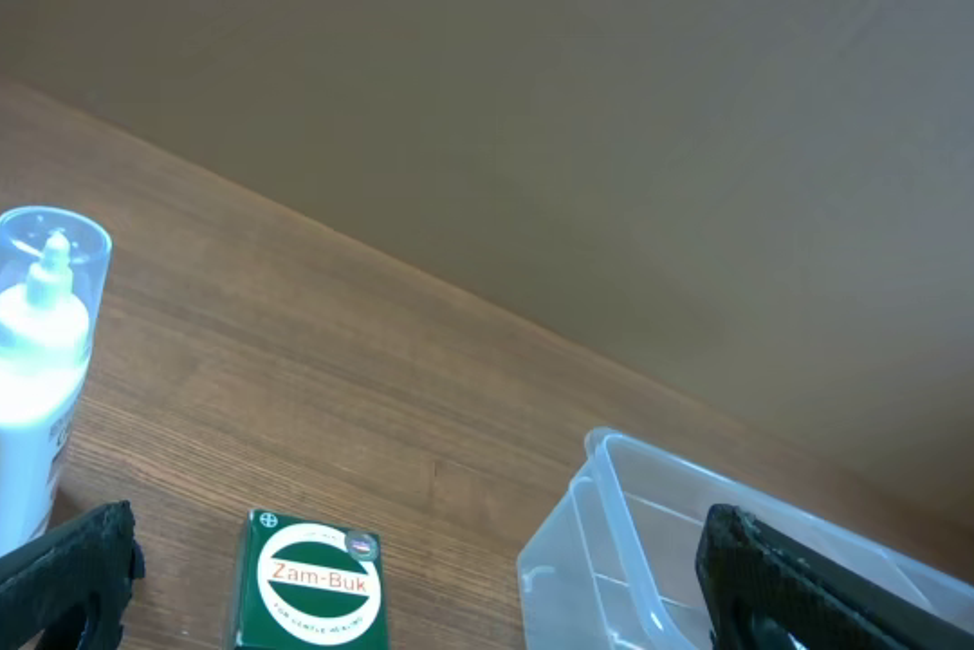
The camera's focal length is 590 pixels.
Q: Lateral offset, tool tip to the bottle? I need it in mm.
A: 107 mm left
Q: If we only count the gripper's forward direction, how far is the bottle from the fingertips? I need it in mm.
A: 67 mm
